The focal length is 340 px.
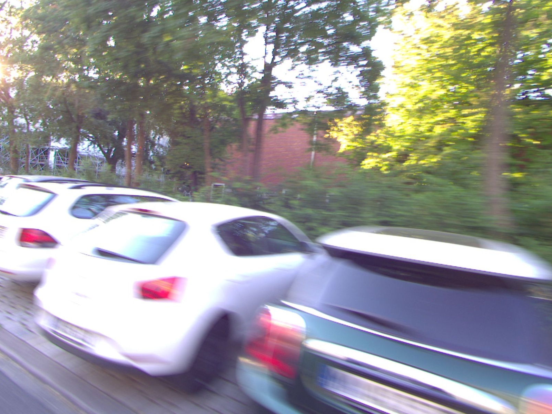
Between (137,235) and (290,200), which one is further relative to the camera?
(290,200)

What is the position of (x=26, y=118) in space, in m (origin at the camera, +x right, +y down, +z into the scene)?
(-12.52, -4.26, 16.80)

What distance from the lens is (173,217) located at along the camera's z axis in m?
2.80

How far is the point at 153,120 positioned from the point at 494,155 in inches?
348

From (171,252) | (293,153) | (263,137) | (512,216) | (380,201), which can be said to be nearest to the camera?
(171,252)

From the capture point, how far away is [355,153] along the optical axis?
67.8 feet

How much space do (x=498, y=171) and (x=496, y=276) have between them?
4.14m

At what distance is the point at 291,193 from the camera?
817 centimetres

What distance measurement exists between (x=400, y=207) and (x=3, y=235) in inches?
241

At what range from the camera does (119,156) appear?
986 inches

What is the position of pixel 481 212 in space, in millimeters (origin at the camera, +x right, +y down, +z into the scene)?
(2936, 82, 4975)

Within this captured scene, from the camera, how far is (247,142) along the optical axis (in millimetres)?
9584

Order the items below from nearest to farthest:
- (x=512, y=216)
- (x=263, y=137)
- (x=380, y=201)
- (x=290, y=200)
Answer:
1. (x=512, y=216)
2. (x=380, y=201)
3. (x=290, y=200)
4. (x=263, y=137)

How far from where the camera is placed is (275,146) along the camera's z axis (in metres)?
28.1

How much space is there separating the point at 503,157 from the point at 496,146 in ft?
0.66

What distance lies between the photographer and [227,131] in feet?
34.8

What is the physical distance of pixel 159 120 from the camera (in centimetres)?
1011

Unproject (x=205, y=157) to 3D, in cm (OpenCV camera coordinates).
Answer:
(-229, -153, 1098)

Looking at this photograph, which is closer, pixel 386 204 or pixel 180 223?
pixel 180 223

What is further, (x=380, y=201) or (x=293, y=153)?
(x=293, y=153)

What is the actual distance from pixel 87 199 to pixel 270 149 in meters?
24.2

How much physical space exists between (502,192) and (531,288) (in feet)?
13.2

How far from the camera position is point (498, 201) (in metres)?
5.04
